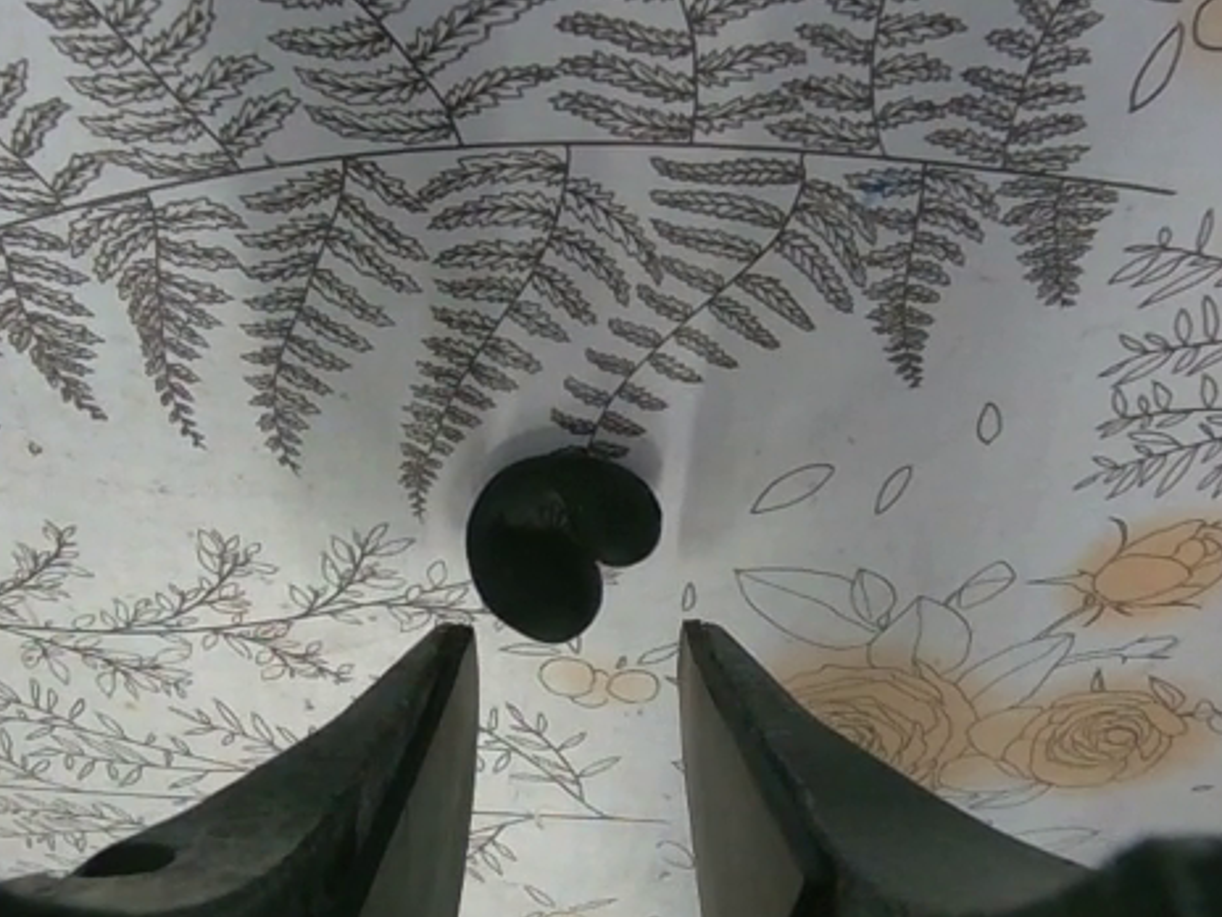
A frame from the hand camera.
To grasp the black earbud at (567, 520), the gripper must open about 2.6 cm.
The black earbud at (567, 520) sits 15.0 cm from the camera.
